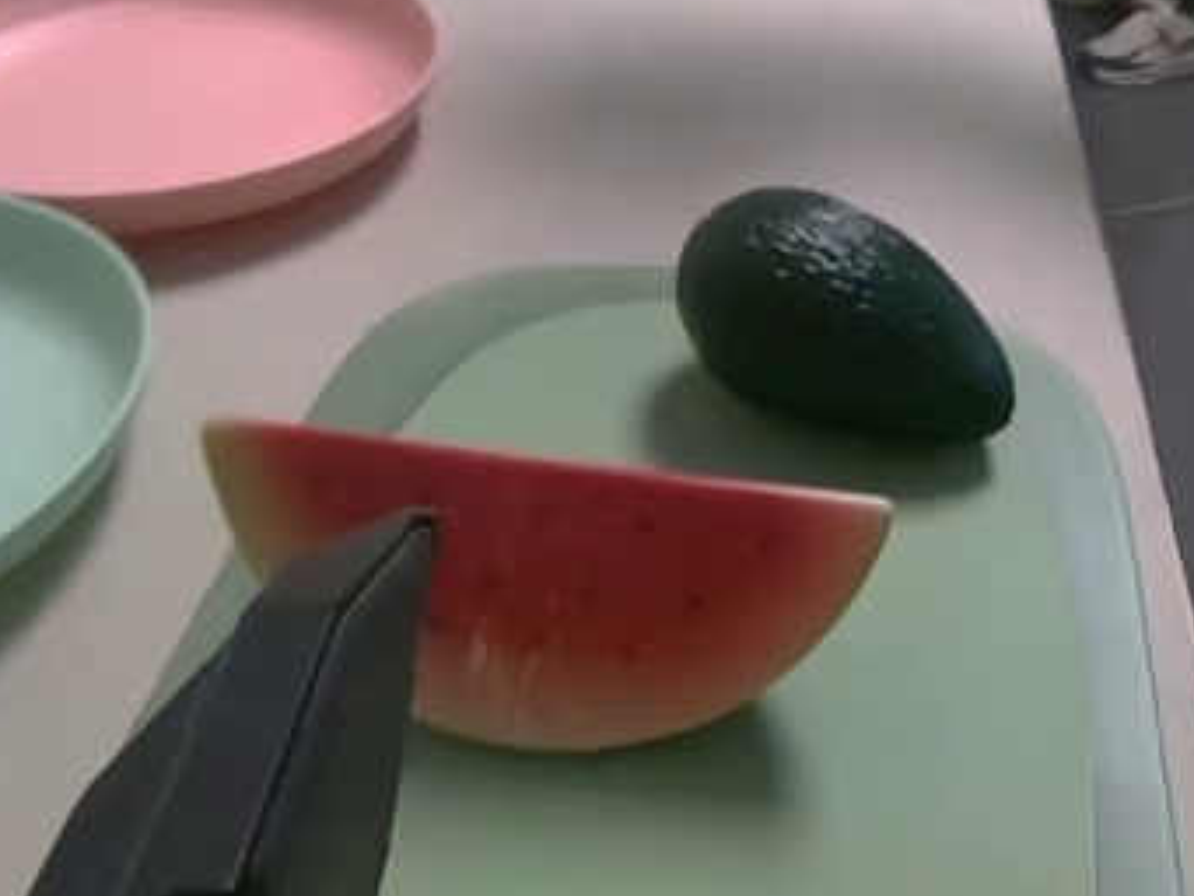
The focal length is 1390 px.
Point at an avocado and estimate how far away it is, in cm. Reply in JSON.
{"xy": [817, 309], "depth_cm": 34.6}
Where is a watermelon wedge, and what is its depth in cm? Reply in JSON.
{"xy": [614, 607], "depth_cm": 26.1}
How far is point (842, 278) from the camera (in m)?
0.35
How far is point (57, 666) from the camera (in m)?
0.30
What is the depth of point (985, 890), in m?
0.26
